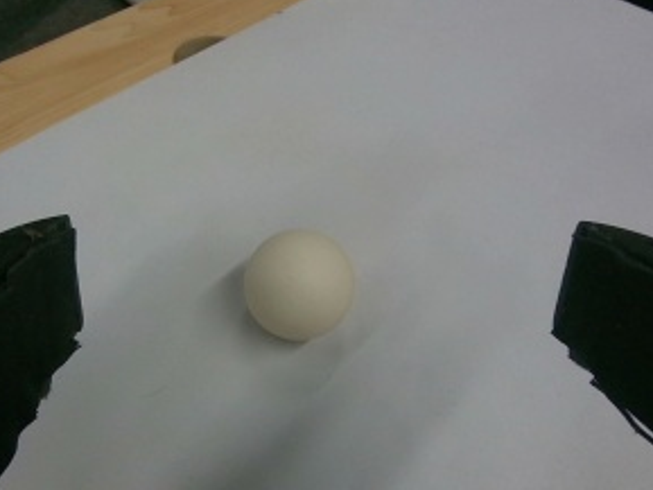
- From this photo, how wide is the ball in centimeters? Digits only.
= 4.0
